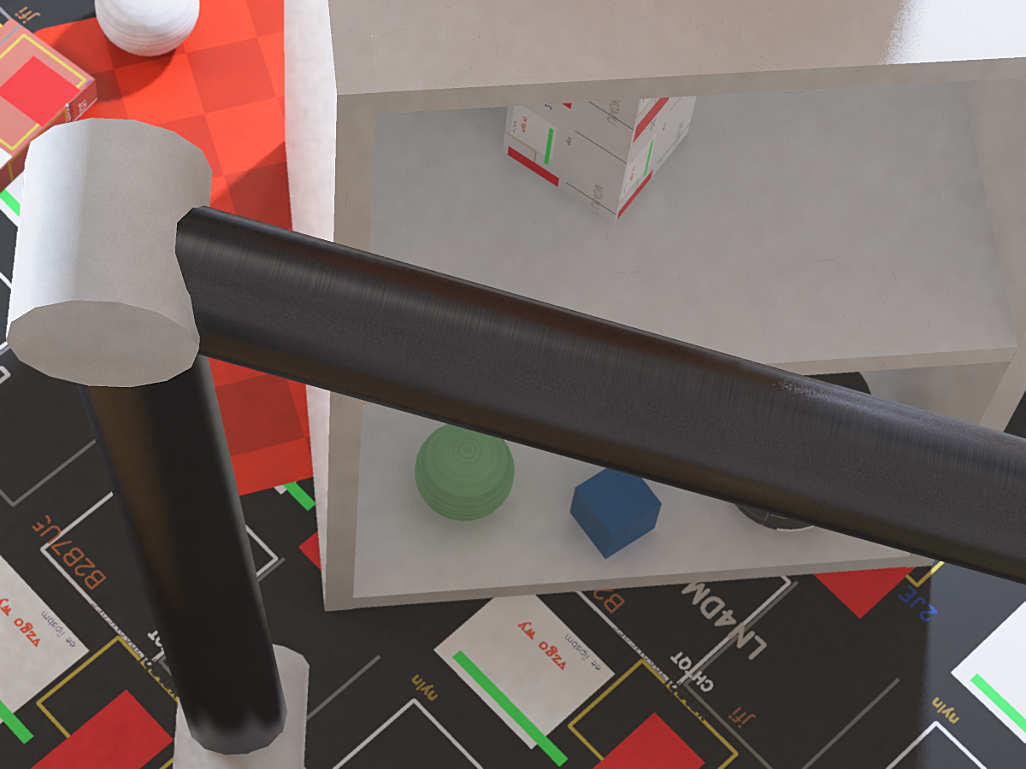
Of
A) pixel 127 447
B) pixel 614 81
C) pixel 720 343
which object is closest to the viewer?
pixel 127 447

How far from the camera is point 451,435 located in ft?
5.083

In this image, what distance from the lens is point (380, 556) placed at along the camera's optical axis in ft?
5.156

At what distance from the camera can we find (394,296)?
3.005 feet

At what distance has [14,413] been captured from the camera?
161.3 centimetres

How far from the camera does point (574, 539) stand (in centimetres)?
158.5

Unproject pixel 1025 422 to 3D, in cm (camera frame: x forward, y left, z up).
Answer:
(165.7, -30.7, -2.3)

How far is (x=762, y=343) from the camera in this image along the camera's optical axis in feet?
4.423

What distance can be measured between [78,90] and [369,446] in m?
0.293

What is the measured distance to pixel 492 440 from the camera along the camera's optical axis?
155.2 centimetres

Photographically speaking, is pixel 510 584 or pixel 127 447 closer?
pixel 127 447

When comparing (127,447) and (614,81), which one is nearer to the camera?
(127,447)

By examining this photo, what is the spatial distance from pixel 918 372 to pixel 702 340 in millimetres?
244

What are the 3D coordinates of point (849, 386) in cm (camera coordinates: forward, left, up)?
(152.4, -18.5, -0.1)

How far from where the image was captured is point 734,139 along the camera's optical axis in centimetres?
139.9

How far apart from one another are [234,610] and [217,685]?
7.8cm

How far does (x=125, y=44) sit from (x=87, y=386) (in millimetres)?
752

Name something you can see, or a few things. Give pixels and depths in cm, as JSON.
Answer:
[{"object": "ball", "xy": [463, 472], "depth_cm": 153.9}]
